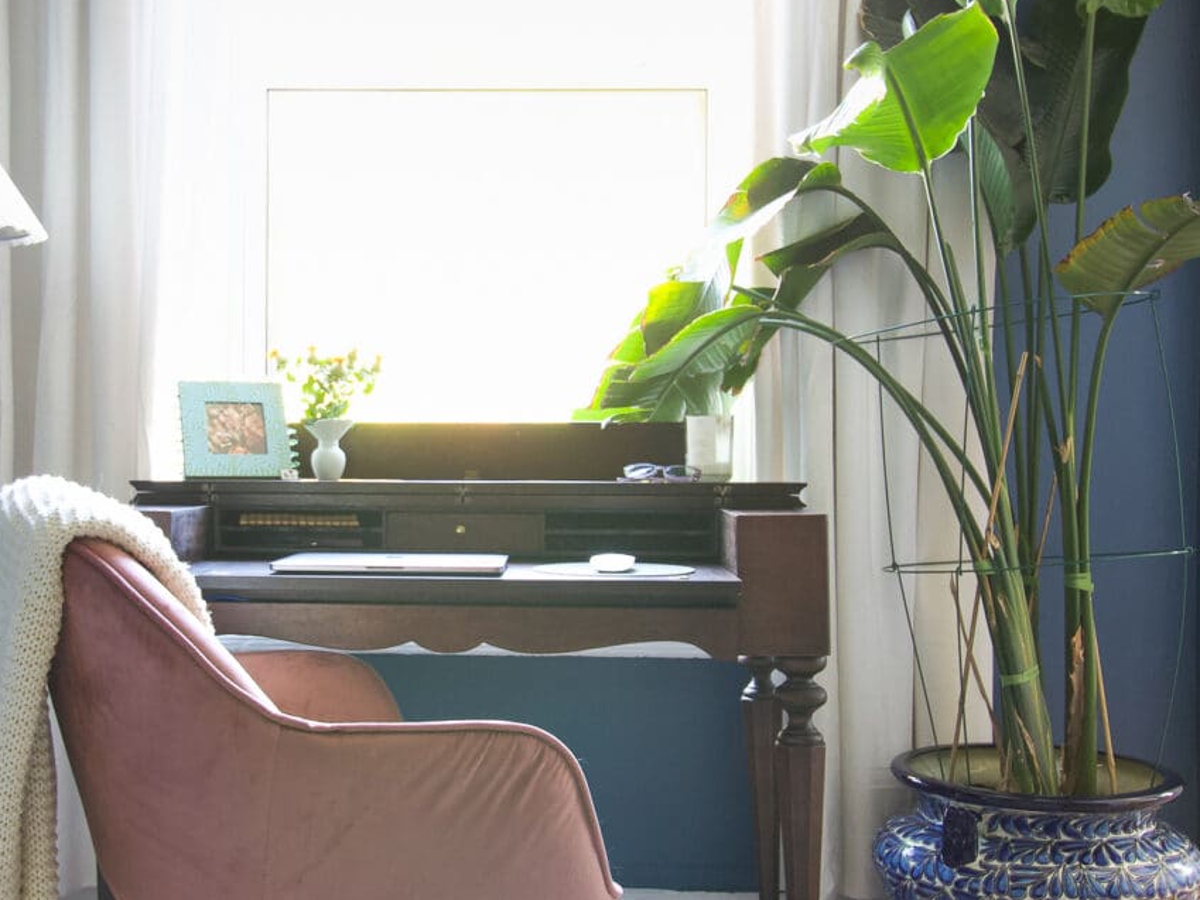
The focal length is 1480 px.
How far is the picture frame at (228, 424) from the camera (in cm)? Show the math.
Opposite edges: (180, 428), (288, 428)
Actual size: about 18.2 cm
Size in the image = 288 - 180 = 108 px
Distance from the camera = focal length * actual size / size in the image = 1480 * 18.2 / 108 = 249.4 cm
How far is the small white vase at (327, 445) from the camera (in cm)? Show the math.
Opposite edges: (330, 417), (330, 481)
Actual size: about 11.1 cm
Size in the image = 481 - 417 = 64 px
Distance from the camera = focal length * actual size / size in the image = 1480 * 11.1 / 64 = 256.7 cm
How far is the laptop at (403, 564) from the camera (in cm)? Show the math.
Opposite edges: (271, 565), (507, 565)
Actual size: about 34.1 cm
Size in the image = 507 - 271 = 236 px
Distance from the camera = focal length * actual size / size in the image = 1480 * 34.1 / 236 = 213.8 cm
